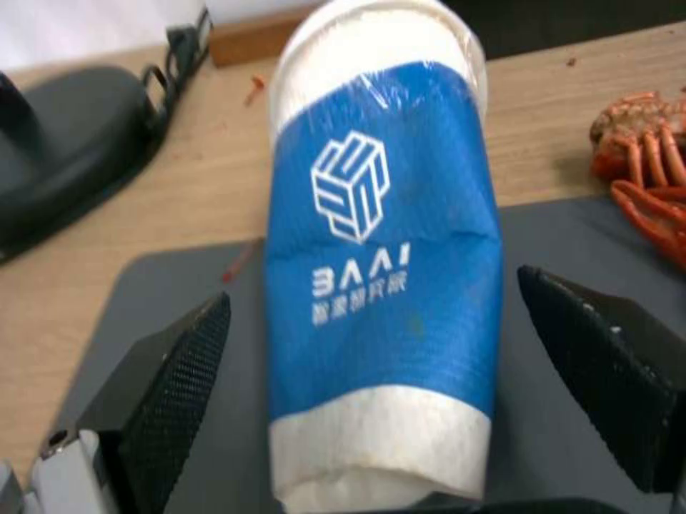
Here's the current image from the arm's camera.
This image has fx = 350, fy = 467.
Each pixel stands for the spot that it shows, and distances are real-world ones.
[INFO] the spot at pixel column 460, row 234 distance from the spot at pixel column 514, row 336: 6.3 cm.
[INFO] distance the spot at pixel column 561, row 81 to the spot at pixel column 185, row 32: 33.5 cm.
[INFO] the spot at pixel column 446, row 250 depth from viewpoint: 11.8 cm.
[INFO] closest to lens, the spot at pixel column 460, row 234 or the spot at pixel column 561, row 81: The spot at pixel column 460, row 234.
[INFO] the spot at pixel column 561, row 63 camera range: 27.1 cm.
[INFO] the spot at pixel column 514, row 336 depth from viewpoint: 15.7 cm.
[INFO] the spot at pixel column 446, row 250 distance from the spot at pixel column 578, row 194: 12.8 cm.
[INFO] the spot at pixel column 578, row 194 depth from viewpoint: 19.6 cm.
